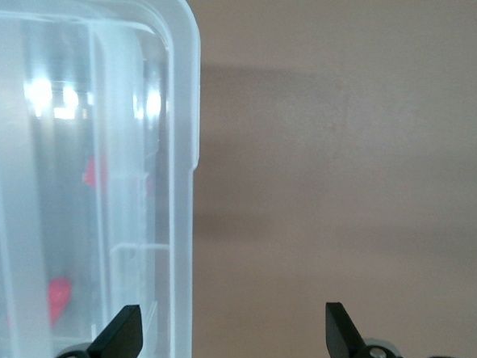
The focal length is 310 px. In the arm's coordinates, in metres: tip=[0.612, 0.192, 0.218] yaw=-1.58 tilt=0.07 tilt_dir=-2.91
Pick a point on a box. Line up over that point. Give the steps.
Box: pixel (97, 76)
Going straight down, the gripper lands at: (240, 211)
Error right in the picture ~ -0.133 m
Error up in the picture ~ 0.149 m
Picture right, in the arm's axes = (cos(yaw), sin(yaw)) = (cos(-1.58), sin(-1.58)) = (-0.009, -1.000)
Picture up, in the arm's axes = (-sin(yaw), cos(yaw)) = (1.000, -0.009)
Move = error right * picture right + error up * picture up = -0.133 * (-0.009, -1.000) + 0.149 * (1.000, -0.009) = (0.150, 0.132) m
New position = tip + move = (0.612, 0.192) + (0.150, 0.132) = (0.762, 0.324) m
Length of the move = sqrt(0.150**2 + 0.132**2) = 0.200 m
Lined up already (within 0.02 m)? 0.200 >= 0.02, so no
